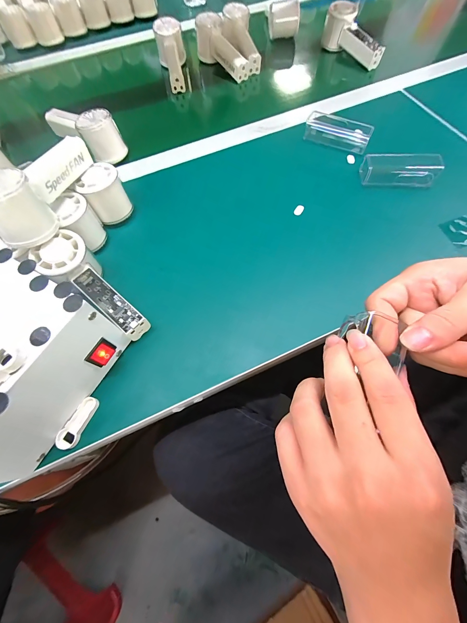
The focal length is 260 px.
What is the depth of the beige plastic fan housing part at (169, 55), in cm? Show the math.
Edge pixels: (164, 16), (179, 93)
Actual size ~ 16.0 cm
Apparent size = sqrt((179 - 164)**2 + (93 - 16)**2) = 78 px
Distance from the camera = focal length * actual size / apparent size = 260 * 16.0 / 78 = 53.3 cm
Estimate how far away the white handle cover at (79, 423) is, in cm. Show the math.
Edge pixels: (96, 399), (59, 449)
Actual size ~ 6.3 cm
Apparent size = sqrt((96 - 59)**2 + (449 - 399)**2) = 62 px
Distance from the camera = focal length * actual size / apparent size = 260 * 6.3 / 62 = 26.4 cm
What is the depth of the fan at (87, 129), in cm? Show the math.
Edge pixels: (51, 108), (125, 157)
Actual size ~ 14.5 cm
Apparent size = sqrt((125 - 51)**2 + (157 - 108)**2) = 89 px
Distance from the camera = focal length * actual size / apparent size = 260 * 14.5 / 89 = 42.4 cm
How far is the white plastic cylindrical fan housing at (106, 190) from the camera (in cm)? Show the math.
Edge pixels: (87, 169), (128, 218)
Actual size ~ 8.7 cm
Apparent size = sqrt((128 - 87)**2 + (218 - 169)**2) = 64 px
Distance from the camera = focal length * actual size / apparent size = 260 * 8.7 / 64 = 35.3 cm
